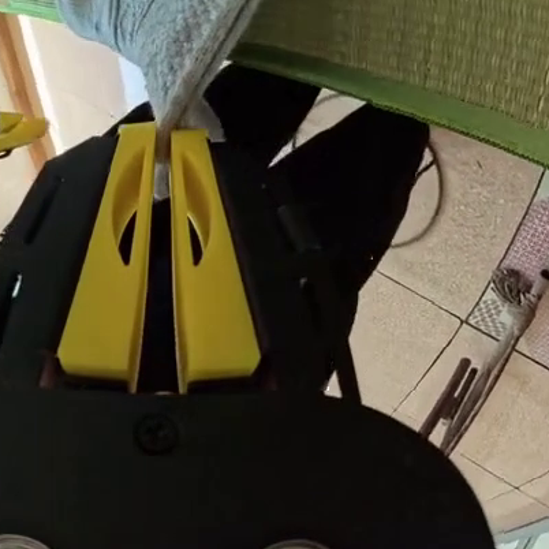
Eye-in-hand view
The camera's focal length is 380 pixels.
Question: In this picture, how far from the camera is the spot at pixel (58, 421)?
a: 0.201 metres b: 0.025 metres c: 0.100 metres d: 0.050 metres
Answer: d

Question: How far does the camera sit from the spot at pixel (467, 176)?
a: 1.364 metres b: 0.754 metres c: 0.417 metres
Answer: b

Question: What's the range from the camera to the spot at pixel (434, 25)?
a: 0.378 metres b: 0.256 metres c: 0.173 metres d: 0.558 metres
Answer: c

Question: Give me the range from the camera to the spot at pixel (212, 292).
a: 0.155 metres b: 0.038 metres c: 0.019 metres d: 0.077 metres
Answer: d

Question: Does the spot at pixel (417, 219) lie beyond 1.5 metres of the camera?
a: Yes b: No
Answer: b

Question: does the spot at pixel (8, 205) exceed 2 metres in distance from the camera
a: No b: Yes
Answer: b

